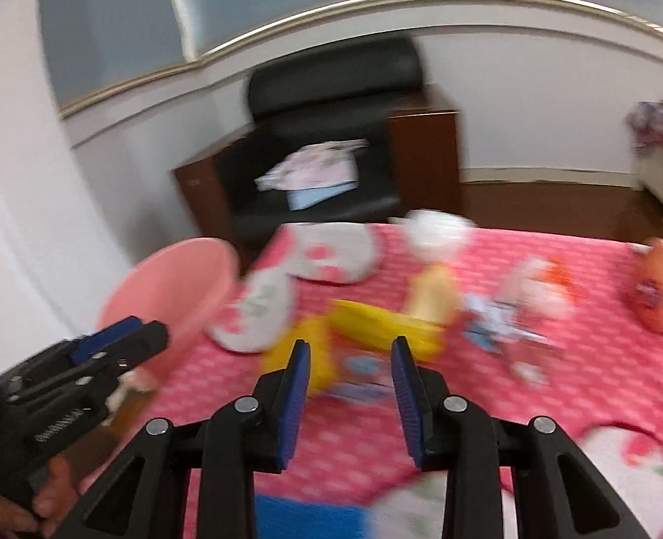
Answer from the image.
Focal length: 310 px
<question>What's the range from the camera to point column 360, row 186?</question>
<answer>84.3 cm</answer>
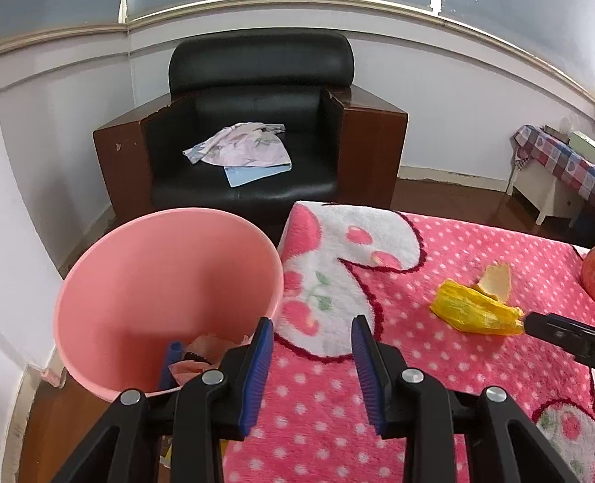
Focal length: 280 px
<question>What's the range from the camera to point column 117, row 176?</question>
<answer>72.9 cm</answer>
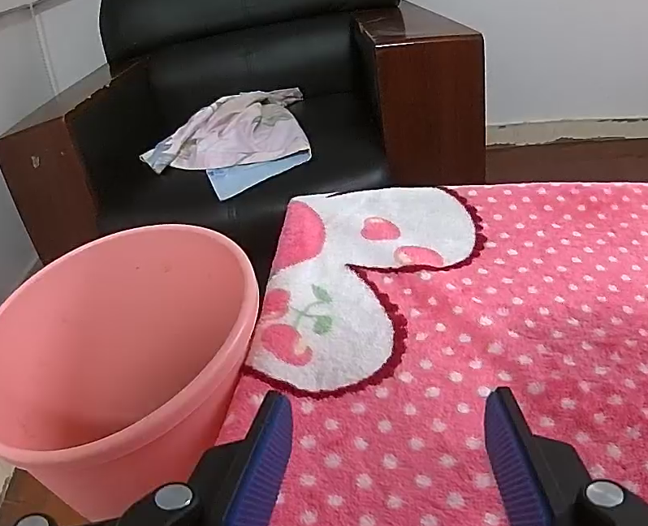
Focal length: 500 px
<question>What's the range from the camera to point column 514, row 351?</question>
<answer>26.7 cm</answer>
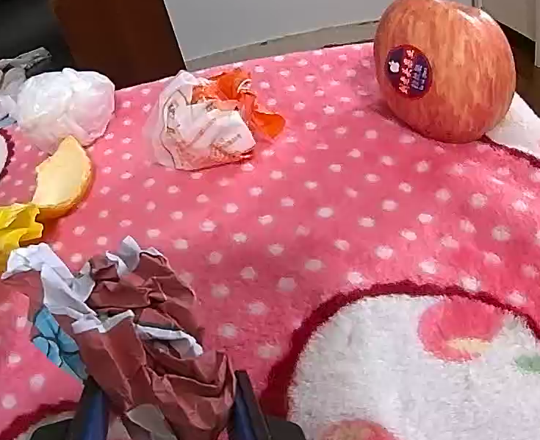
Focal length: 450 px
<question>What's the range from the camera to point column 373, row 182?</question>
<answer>22.0 cm</answer>
